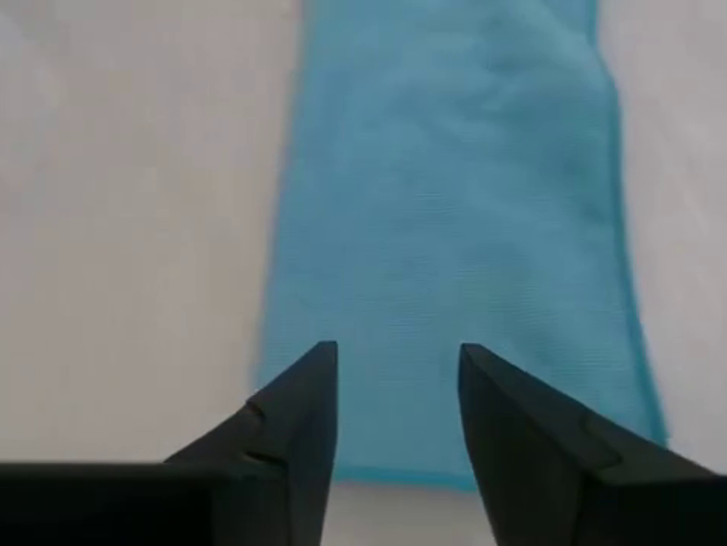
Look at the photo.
(1) Distance of point 609,59 from the lens? Round it.
Solution: 23 centimeters.
(2) What's the camera depth reading for point 326,211? Round it.
Solution: 22 centimeters.
(3) What is the depth value of point 239,251? Round it.
Solution: 22 centimeters.
(4) What depth would a depth sensor at the camera report for point 584,243? Round it.
Solution: 21 centimeters.
(5) Estimate depth: point 660,39. Round it.
Solution: 23 centimeters.
